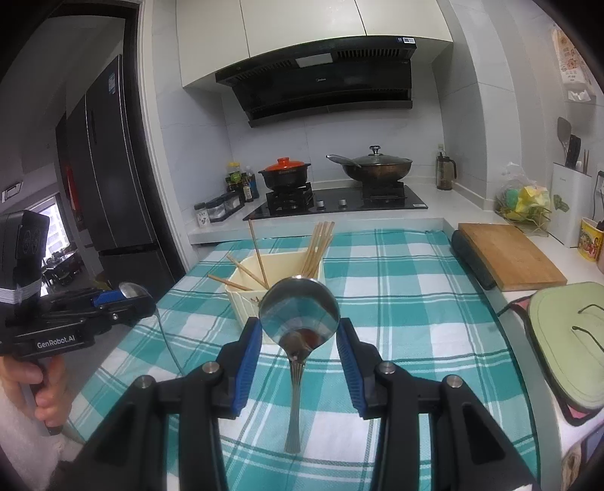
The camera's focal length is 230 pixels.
- Camera-to-surface at (102, 203) range, in centimetres? Reply in plain English.
- The camera is 96.8 centimeters from the surface at (102, 203).
- If I'm looking through this camera, how far away is the round-bowled steel spoon near (299, 315), in centimetres? Reply in plain English.
- The depth is 11.0 centimeters.
- Estimate depth: the surface at (235, 189). In centimetres, please. Reply in plain English.
- Approximately 124.4 centimeters.
